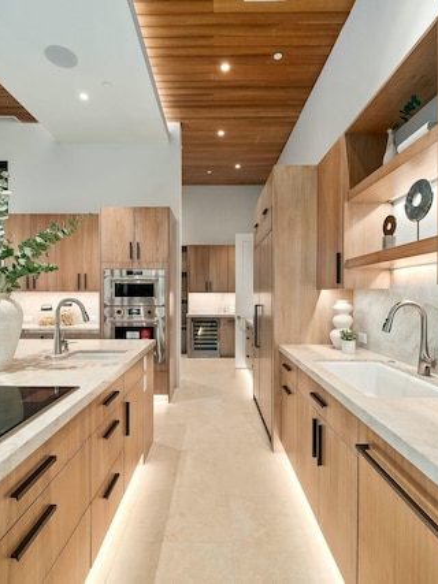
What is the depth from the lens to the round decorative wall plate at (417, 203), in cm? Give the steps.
Edge pixels: (426, 179), (412, 221)
Actual size across the view ~ 23.0 cm
Size in the image = sqrt((426 - 412)**2 + (221 - 179)**2) = 44 px
Focal length ~ 340 px
Depth = focal length * actual size / size in the image = 340 * 23.0 / 44 = 177.7 cm
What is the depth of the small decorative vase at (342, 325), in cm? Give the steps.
Edge pixels: (344, 299), (339, 348)
Actual size across the view ~ 36.4 cm
Size in the image = sqrt((344 - 339)**2 + (348 - 299)**2) = 49 px
Depth = focal length * actual size / size in the image = 340 * 36.4 / 49 = 252.6 cm
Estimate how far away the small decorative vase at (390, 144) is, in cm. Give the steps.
Edge pixels: (392, 128), (387, 163)
Actual size across the view ~ 18.7 cm
Size in the image = sqrt((392 - 387)**2 + (163 - 128)**2) = 35 px
Depth = focal length * actual size / size in the image = 340 * 18.7 / 35 = 181.7 cm
